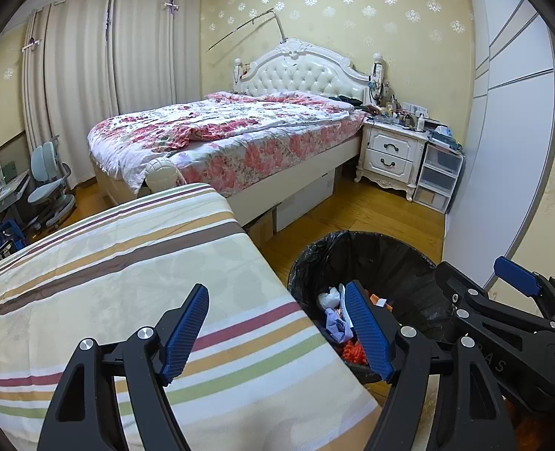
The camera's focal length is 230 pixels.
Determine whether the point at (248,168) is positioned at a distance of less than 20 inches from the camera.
Nope
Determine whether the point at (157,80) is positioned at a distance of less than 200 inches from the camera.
Yep
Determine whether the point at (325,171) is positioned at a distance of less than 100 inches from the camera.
Yep
